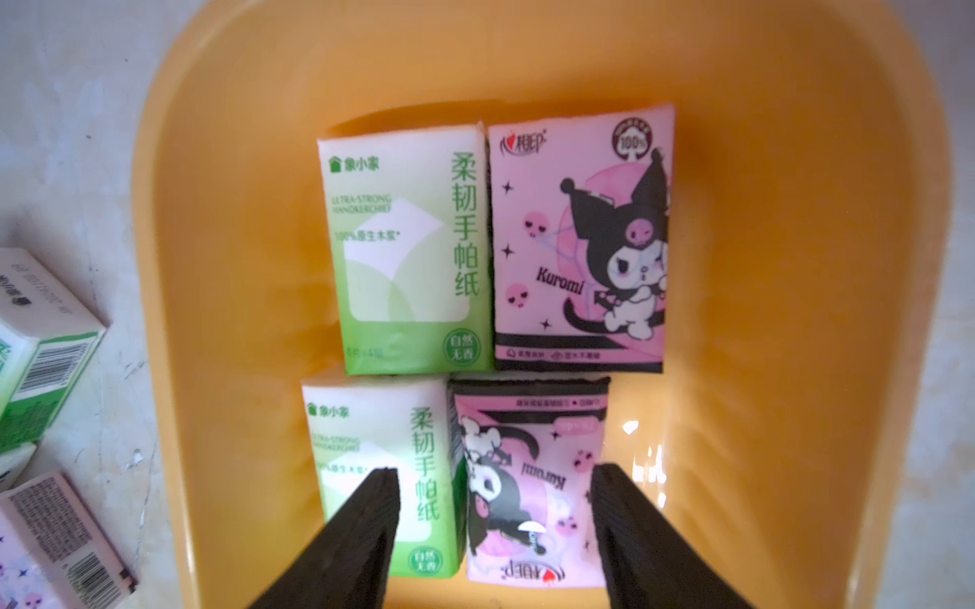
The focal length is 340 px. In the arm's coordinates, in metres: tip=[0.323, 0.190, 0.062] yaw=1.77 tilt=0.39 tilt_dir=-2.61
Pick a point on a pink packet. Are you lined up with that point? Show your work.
Pink packet: at (528, 474)
Spot straight below the gripper: (495, 462)
Gap right in the picture ≈ 0.011 m
Gap up in the picture ≈ -0.003 m
Picture right, in the arm's axes = (cos(yaw), sin(yaw)) = (cos(1.77), sin(1.77)) = (-0.198, 0.980)
Picture up, in the arm's axes = (-sin(yaw), cos(yaw)) = (-0.980, -0.198)
Move = gap right * picture right + gap up * picture up = 0.011 * (-0.198, 0.980) + (-0.003) * (-0.980, -0.198) = (0.001, 0.011) m
New position = tip + move = (0.323, 0.190) + (0.001, 0.011) = (0.324, 0.201) m
Distance to move = sqrt(0.001^2 + 0.011^2) = 0.011 m
Lined up (within 0.02 m)? 0.011 < 0.02, so yes
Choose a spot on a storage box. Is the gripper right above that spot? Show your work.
Storage box: at (169, 274)
Spot straight below the gripper: (495, 462)
Gap right in the picture ≈ -0.078 m
Gap up in the picture ≈ 0.058 m
Picture right, in the arm's axes = (cos(yaw), sin(yaw)) = (cos(1.77), sin(1.77)) = (-0.198, 0.980)
Picture up, in the arm's axes = (-sin(yaw), cos(yaw)) = (-0.980, -0.198)
Move = gap right * picture right + gap up * picture up = -0.078 * (-0.198, 0.980) + 0.058 * (-0.980, -0.198) = (-0.041, -0.088) m
New position = tip + move = (0.323, 0.190) + (-0.041, -0.088) = (0.282, 0.102) m
Distance to move = sqrt((-0.041)^2 + (-0.088)^2) = 0.097 m
Lined up (within 0.02 m)? 0.097 >= 0.02, so no
